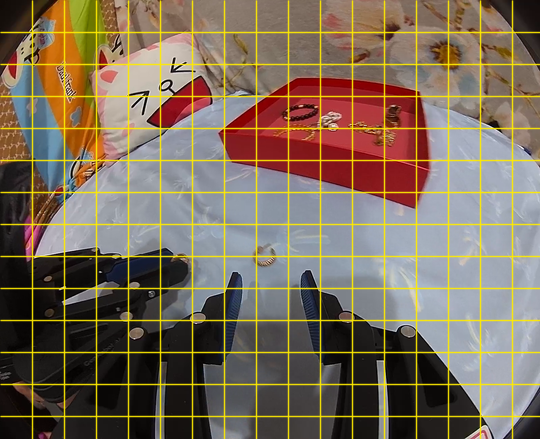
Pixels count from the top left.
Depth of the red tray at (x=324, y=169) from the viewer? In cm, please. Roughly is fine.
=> 20 cm.
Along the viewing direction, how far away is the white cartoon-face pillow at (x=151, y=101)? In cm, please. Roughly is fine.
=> 39 cm.
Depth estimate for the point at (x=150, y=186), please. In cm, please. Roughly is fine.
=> 28 cm.
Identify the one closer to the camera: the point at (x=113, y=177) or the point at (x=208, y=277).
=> The point at (x=208, y=277).
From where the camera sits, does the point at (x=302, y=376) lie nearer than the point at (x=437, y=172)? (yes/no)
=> Yes.
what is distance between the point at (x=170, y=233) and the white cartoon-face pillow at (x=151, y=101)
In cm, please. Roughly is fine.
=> 42 cm.
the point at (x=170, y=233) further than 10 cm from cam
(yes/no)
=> Yes.
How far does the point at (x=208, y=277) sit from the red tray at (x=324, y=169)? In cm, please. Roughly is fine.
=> 15 cm.
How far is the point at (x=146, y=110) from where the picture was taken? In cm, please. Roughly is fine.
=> 40 cm.
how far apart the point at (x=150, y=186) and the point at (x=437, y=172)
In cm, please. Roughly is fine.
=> 40 cm.
